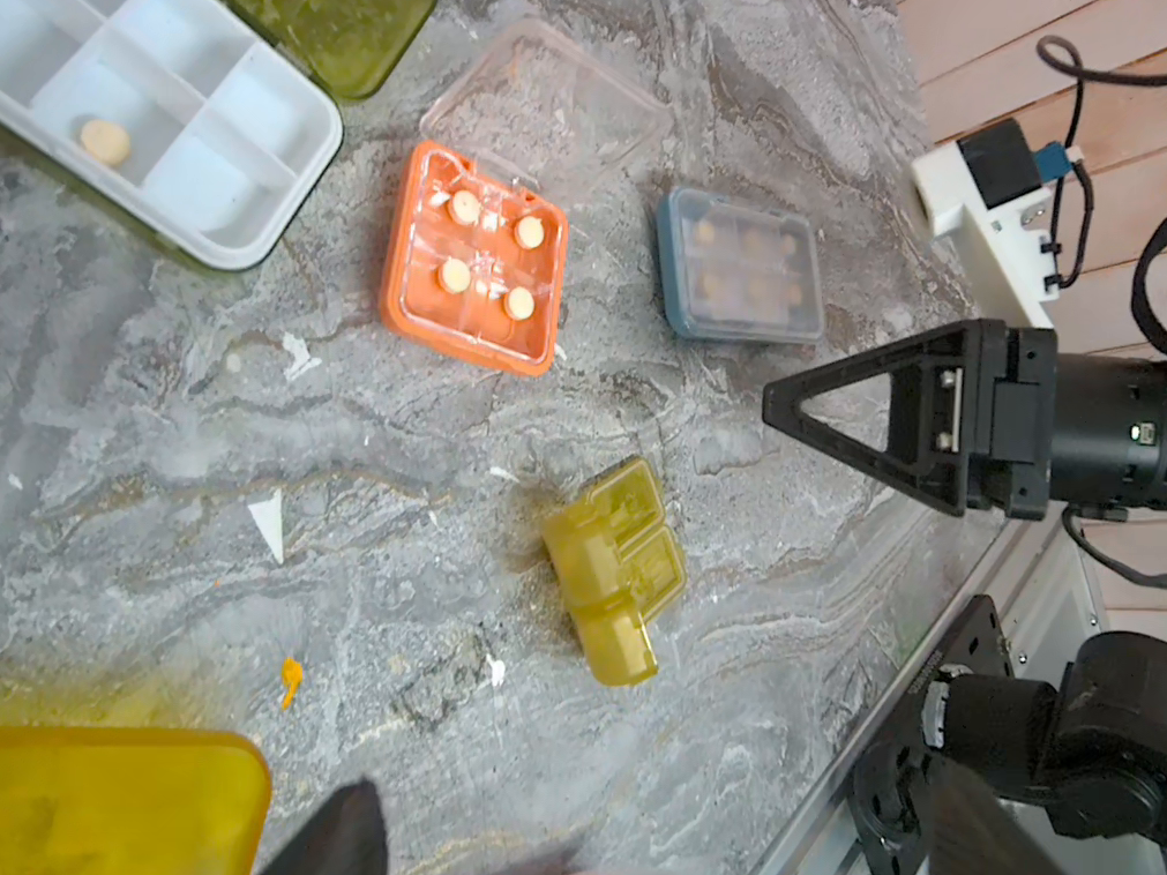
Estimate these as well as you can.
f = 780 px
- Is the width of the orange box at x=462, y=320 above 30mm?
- Yes.
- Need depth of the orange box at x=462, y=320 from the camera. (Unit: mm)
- 268mm.
